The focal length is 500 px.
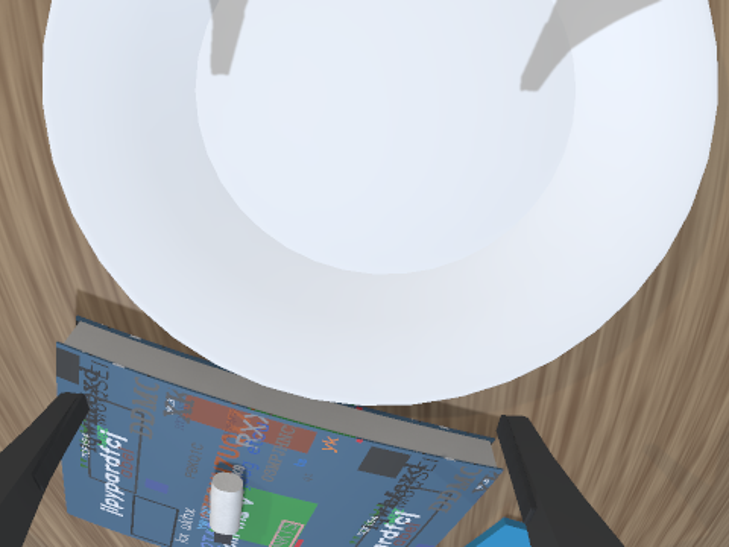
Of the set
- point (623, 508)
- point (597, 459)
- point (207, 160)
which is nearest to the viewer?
point (207, 160)

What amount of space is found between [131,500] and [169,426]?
2.58 inches

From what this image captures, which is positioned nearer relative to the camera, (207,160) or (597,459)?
(207,160)

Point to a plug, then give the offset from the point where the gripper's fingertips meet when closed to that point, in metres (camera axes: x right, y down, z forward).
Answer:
[225, 506], offset (-0.042, 0.069, 0.096)

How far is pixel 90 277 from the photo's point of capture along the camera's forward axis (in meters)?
0.168

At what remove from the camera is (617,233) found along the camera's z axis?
5.80 inches

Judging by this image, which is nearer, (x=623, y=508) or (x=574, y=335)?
(x=574, y=335)

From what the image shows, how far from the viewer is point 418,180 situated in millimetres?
150

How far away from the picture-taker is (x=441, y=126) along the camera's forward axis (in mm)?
142

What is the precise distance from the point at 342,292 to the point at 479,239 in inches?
1.89

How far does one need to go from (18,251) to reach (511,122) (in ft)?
0.598

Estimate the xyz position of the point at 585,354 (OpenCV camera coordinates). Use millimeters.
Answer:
(90, 33, 189)

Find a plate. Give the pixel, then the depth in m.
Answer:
(380,175), 0.149 m

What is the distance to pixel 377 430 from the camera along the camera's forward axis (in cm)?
19.1

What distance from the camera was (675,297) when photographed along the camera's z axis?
17.7 centimetres

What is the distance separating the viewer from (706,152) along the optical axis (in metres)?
0.128

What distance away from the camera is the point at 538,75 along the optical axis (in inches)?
5.28

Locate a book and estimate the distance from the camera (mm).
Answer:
(257, 438), 181 mm

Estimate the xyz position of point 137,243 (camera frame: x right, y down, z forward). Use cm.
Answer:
(-7.0, -0.9, 14.4)

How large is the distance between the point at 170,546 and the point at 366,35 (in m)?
0.251
